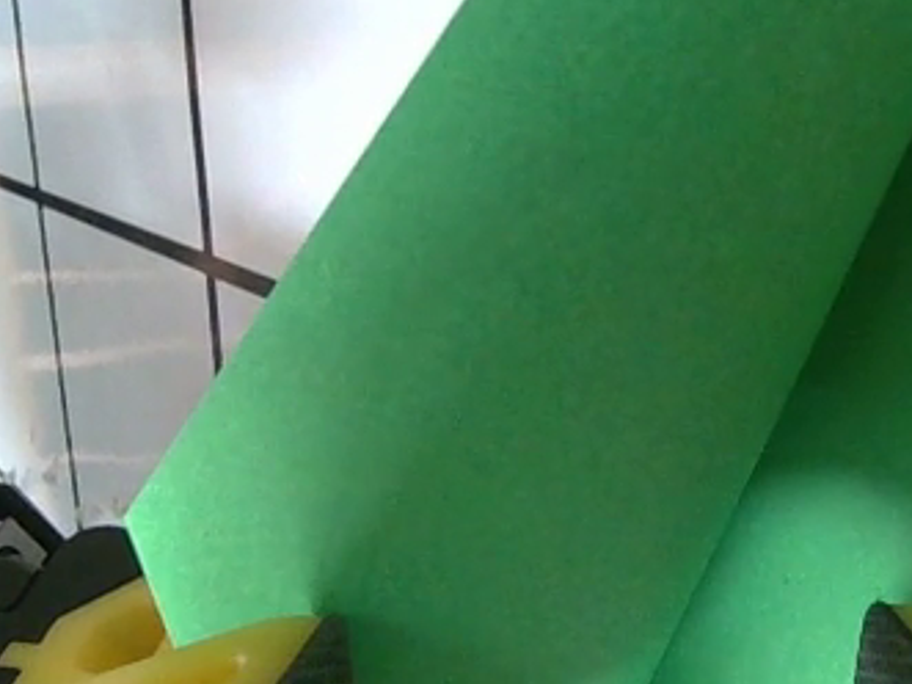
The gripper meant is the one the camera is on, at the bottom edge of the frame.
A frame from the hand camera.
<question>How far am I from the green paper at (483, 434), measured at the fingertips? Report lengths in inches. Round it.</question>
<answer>1</answer>
